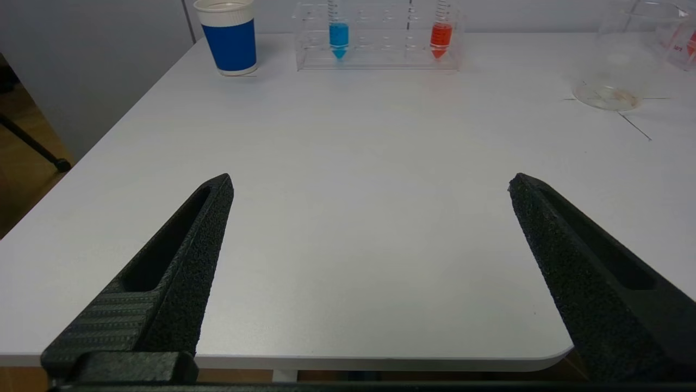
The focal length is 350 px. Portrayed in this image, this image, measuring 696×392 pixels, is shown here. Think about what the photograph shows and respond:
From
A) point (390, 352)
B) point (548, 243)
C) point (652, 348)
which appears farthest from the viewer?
point (390, 352)

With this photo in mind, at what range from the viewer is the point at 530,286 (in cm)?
24.1

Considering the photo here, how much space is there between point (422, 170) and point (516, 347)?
6.84 inches

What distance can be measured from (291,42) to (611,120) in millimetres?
490

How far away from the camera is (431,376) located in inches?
8.56

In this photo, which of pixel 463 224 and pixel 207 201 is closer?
pixel 207 201

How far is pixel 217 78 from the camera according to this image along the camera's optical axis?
0.51 m

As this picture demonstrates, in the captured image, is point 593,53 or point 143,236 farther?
point 593,53

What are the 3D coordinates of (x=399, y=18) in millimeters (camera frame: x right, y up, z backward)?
(101, 320, -641)

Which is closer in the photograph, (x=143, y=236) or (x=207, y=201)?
(x=207, y=201)

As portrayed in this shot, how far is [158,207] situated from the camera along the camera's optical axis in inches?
12.11

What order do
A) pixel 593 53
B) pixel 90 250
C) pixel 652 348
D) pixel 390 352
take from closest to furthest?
pixel 652 348 < pixel 390 352 < pixel 90 250 < pixel 593 53

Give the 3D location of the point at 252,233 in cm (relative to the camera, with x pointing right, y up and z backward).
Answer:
(-7.4, -3.3, -28.3)

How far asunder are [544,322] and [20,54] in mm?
1033

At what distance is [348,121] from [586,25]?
0.56m

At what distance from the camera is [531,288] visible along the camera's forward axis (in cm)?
24.0

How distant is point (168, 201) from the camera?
0.31m

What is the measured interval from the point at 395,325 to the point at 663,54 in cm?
43.2

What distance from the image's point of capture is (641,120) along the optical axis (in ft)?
1.31

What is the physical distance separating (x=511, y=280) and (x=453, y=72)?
14.09 inches

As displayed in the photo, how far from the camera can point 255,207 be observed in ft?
1.00

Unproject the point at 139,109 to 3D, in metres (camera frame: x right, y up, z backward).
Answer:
(-0.261, 0.106, -0.443)

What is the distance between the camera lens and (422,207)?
300 mm
